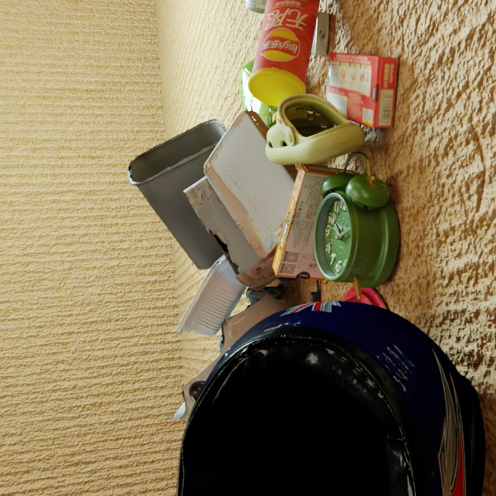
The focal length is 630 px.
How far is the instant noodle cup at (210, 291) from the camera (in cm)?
105.8
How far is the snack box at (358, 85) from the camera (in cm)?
73.8
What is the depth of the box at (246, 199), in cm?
94.2
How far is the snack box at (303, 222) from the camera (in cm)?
80.7
